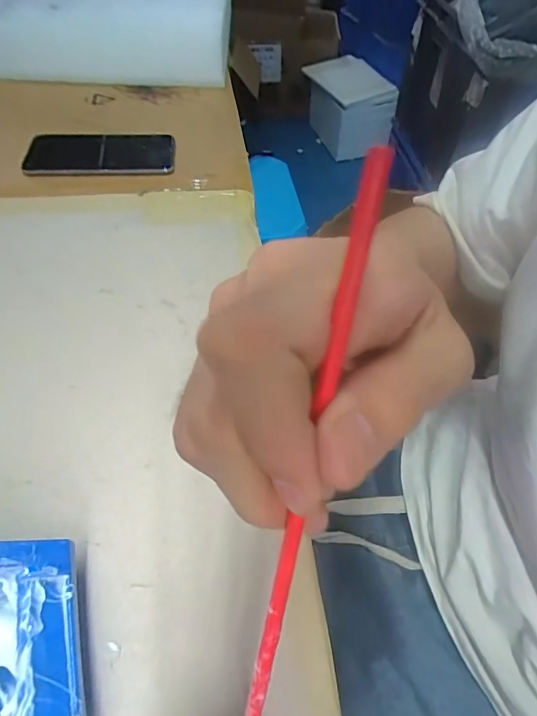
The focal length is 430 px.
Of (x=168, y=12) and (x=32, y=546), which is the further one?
(x=168, y=12)

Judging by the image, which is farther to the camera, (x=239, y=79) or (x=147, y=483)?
(x=239, y=79)

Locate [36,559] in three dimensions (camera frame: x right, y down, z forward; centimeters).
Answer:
(-11.5, 10.0, 21.5)

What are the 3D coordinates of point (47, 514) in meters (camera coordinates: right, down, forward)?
(-0.139, 0.099, 0.274)

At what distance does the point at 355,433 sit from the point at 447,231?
0.26m

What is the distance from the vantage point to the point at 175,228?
0.42 meters

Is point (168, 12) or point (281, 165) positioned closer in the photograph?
point (168, 12)

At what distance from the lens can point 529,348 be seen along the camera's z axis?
11.23 inches

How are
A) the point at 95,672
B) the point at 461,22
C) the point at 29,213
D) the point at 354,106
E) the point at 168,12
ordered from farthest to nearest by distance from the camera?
the point at 354,106
the point at 461,22
the point at 168,12
the point at 29,213
the point at 95,672

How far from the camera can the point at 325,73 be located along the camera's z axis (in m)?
1.87

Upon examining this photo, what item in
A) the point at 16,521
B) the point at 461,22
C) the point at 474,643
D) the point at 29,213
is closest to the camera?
the point at 16,521

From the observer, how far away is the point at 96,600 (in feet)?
0.81

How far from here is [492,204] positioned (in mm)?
279

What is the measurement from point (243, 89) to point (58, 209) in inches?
73.97

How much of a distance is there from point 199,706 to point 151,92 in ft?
2.19

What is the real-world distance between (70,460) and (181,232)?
0.771 ft

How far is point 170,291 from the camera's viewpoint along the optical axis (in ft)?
1.24

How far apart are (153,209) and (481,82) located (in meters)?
0.88

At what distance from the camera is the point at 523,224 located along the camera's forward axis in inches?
10.19

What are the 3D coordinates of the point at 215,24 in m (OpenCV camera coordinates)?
(-0.074, -0.469, 0.612)

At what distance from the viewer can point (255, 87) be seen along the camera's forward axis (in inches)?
80.34

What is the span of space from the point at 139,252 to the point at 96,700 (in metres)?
0.34

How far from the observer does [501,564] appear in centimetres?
33.2
